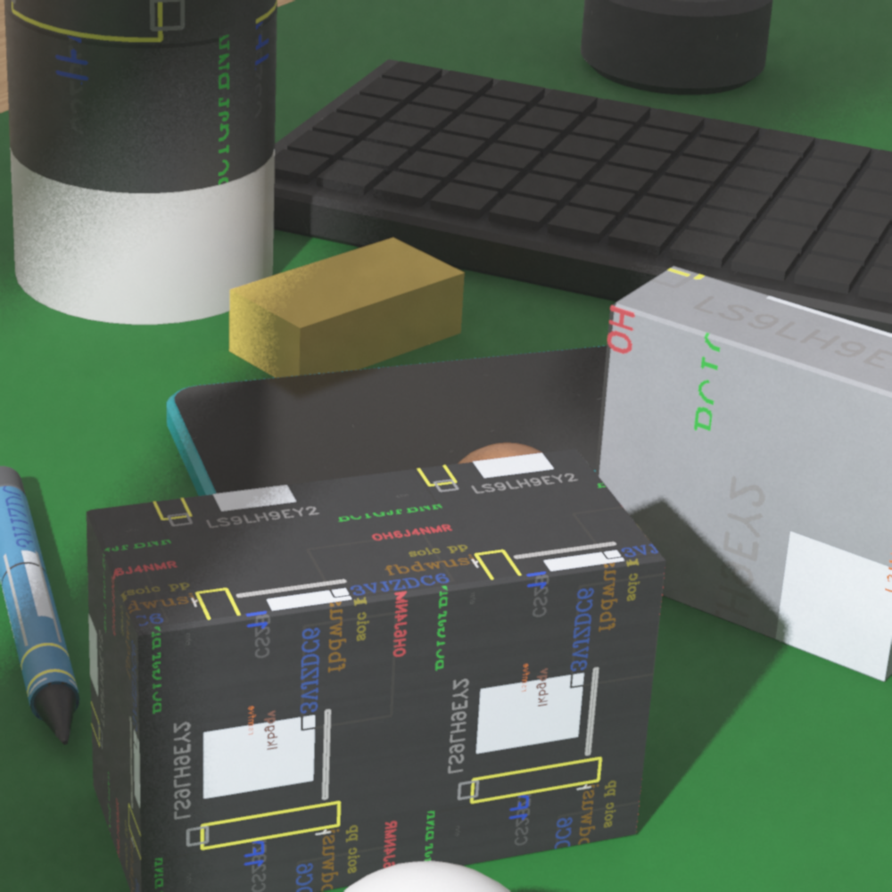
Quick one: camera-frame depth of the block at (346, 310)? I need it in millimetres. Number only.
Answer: 646
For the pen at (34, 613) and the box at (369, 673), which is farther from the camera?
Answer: pen
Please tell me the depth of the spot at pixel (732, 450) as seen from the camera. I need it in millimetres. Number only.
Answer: 533
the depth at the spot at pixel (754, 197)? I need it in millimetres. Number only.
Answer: 737
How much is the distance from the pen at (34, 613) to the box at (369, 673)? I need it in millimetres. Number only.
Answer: 114
